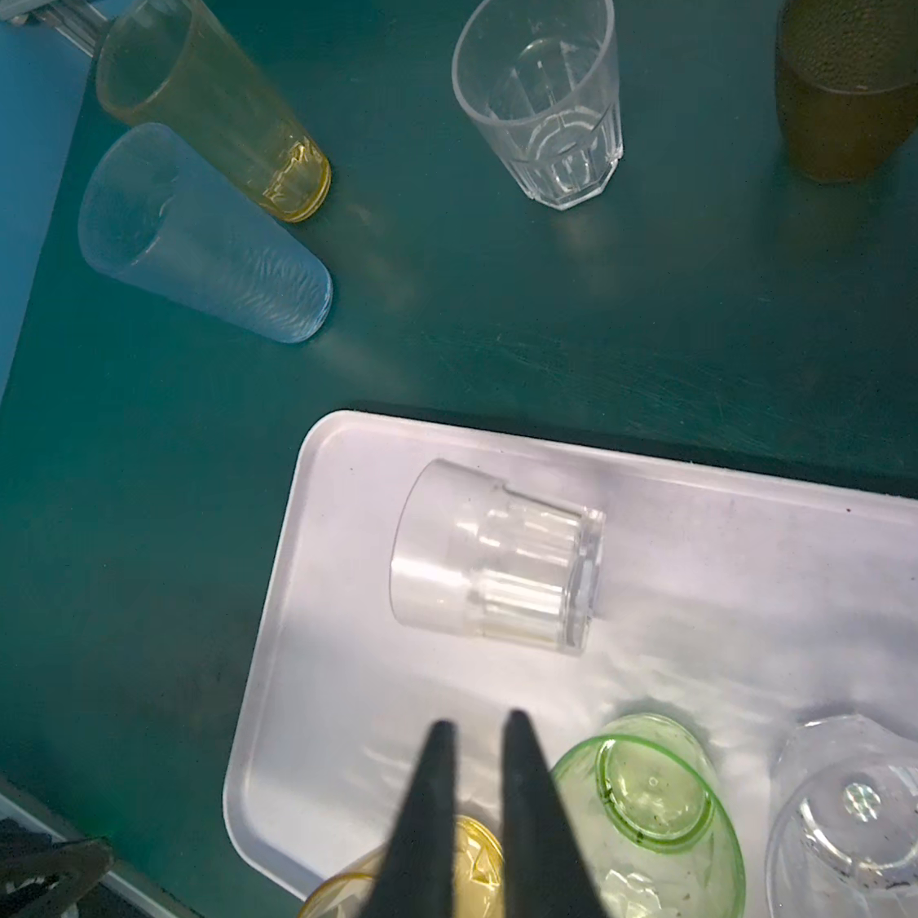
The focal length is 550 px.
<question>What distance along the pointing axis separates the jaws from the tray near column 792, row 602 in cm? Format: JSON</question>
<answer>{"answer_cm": 13.5}</answer>
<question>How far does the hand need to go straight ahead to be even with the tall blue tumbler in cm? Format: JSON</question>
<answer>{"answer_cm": 24.4}</answer>
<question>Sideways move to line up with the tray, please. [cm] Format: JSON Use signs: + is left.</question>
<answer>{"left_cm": -15.6}</answer>
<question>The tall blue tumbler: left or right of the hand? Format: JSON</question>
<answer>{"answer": "left"}</answer>
